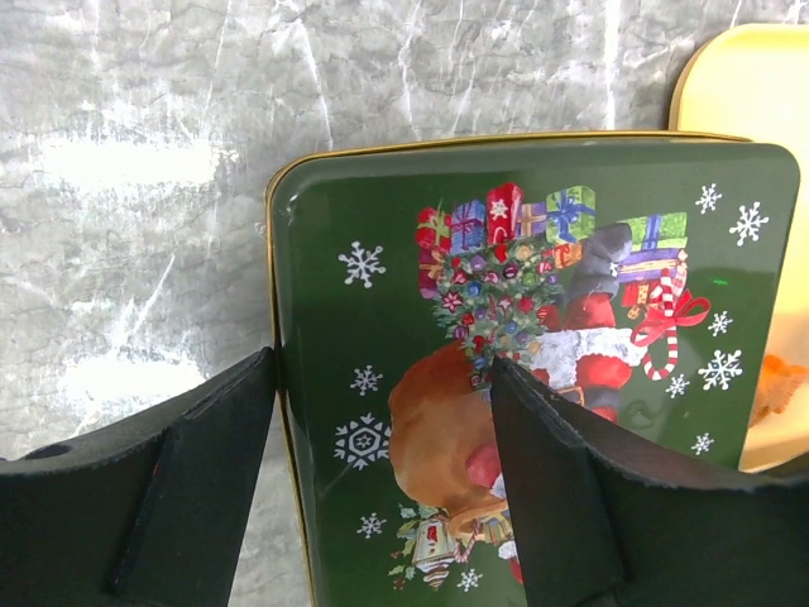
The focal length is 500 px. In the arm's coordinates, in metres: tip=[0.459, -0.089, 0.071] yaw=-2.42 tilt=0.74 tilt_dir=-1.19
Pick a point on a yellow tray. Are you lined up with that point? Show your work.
Yellow tray: pixel (742, 87)
Where the gripper would land if it went straight down: (383, 365)
Gap right in the image: about 0.181 m
Gap up in the image: about 0.102 m
Image right, in the arm's axes = (cos(yaw), sin(yaw)) = (cos(-2.42), sin(-2.42)) = (-0.751, -0.661)
Image up, in the arm's axes = (-sin(yaw), cos(yaw)) = (0.661, -0.751)
Move = gap right * image right + gap up * image up = 0.181 * (-0.751, -0.661) + 0.102 * (0.661, -0.751) = (-0.069, -0.196) m
Target = tip + move = (0.459, -0.089) + (-0.069, -0.196) = (0.390, -0.285) m
Distance to move = sqrt((-0.069)^2 + (-0.196)^2) = 0.208 m
Lined up (within 0.02 m)? 0.208 >= 0.02, so no
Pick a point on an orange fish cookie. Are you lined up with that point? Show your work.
Orange fish cookie: pixel (779, 382)
Where the gripper would land if it went straight down: (383, 365)
Gap right in the image: about 0.229 m
Gap up in the image: about -0.042 m
Image right, in the arm's axes = (cos(yaw), sin(yaw)) = (cos(-2.42), sin(-2.42)) = (-0.751, -0.661)
Image up, in the arm's axes = (-sin(yaw), cos(yaw)) = (0.661, -0.751)
Move = gap right * image right + gap up * image up = 0.229 * (-0.751, -0.661) + (-0.042) * (0.661, -0.751) = (-0.200, -0.120) m
Target = tip + move = (0.459, -0.089) + (-0.200, -0.120) = (0.259, -0.209) m
Distance to move = sqrt((-0.200)^2 + (-0.120)^2) = 0.233 m
Lined up (within 0.02 m)? 0.233 >= 0.02, so no
